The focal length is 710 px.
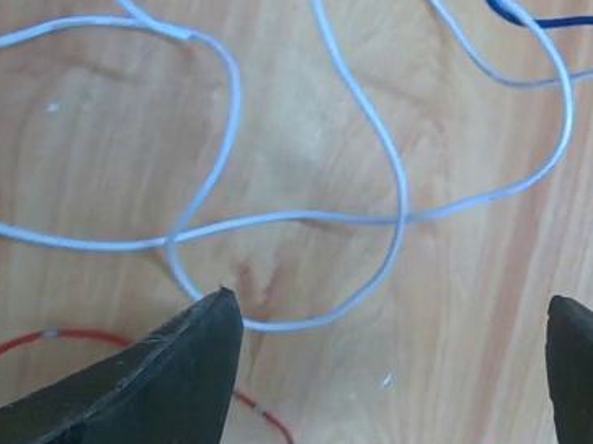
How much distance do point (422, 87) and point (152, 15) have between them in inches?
2.83

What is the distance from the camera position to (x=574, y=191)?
0.699 feet

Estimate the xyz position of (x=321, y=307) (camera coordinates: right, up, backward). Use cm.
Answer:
(0.7, -2.2, -18.3)

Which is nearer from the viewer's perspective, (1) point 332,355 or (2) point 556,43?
(1) point 332,355

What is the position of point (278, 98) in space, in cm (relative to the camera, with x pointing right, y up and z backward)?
(-0.4, 3.0, -17.7)

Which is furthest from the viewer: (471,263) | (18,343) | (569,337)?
(471,263)

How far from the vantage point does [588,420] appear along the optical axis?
4.30 inches

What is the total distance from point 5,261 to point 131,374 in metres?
0.069

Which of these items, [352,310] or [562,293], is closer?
[352,310]

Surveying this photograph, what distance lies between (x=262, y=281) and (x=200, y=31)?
6.1 centimetres

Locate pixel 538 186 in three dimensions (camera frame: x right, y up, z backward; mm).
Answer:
(74, 11, -208)

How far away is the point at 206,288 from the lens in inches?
6.78

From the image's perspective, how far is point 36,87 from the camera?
15.8cm

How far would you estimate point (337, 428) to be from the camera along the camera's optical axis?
0.609 feet

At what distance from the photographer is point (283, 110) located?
0.178 metres

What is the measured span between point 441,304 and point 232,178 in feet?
0.227

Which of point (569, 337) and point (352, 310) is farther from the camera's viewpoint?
point (352, 310)

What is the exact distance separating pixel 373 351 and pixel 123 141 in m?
0.083

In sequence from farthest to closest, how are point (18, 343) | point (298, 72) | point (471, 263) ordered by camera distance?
point (471, 263), point (298, 72), point (18, 343)

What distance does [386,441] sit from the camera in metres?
0.191

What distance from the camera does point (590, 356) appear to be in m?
0.108

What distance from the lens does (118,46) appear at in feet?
0.536

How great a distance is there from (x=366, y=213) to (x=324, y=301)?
0.026m
